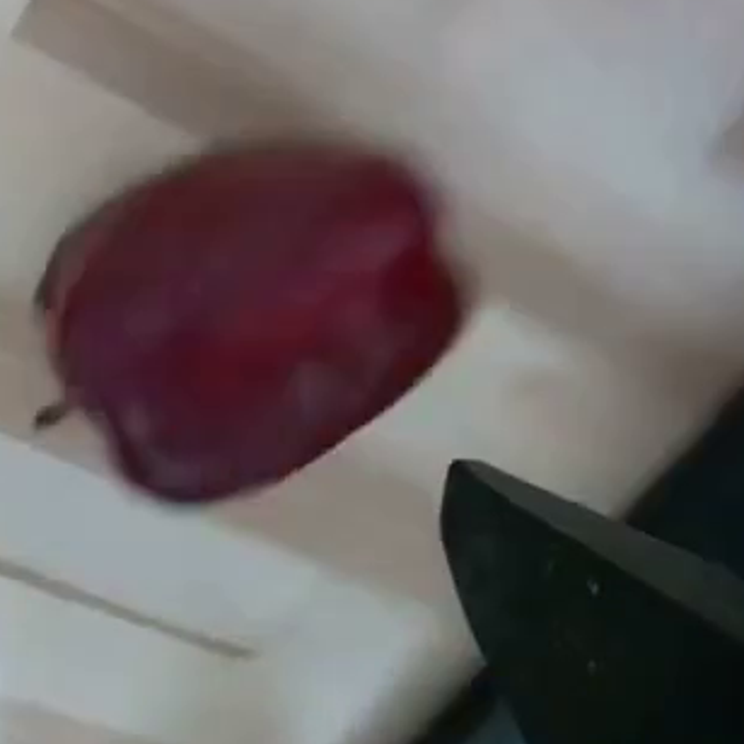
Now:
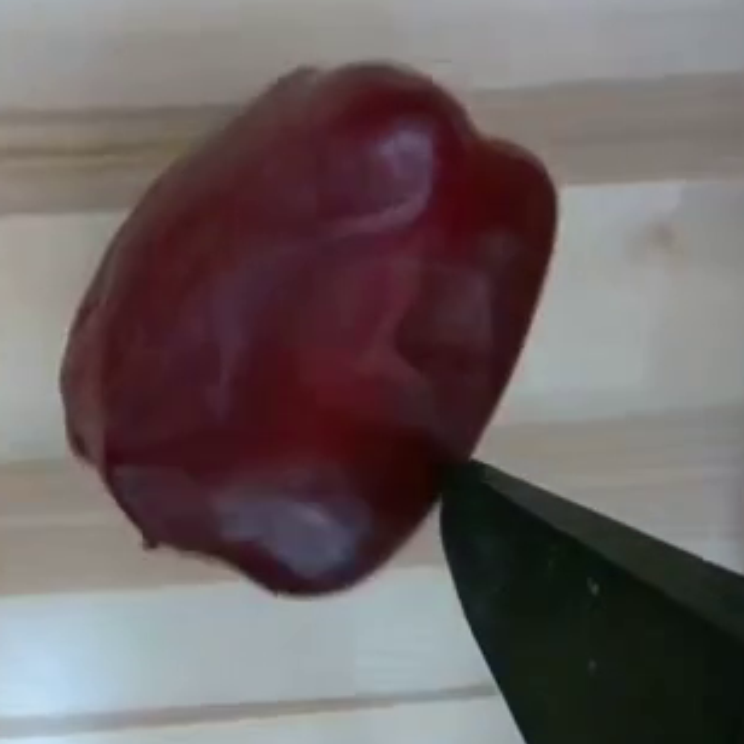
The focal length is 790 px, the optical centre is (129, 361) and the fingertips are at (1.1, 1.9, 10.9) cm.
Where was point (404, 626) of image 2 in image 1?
[185, 564]
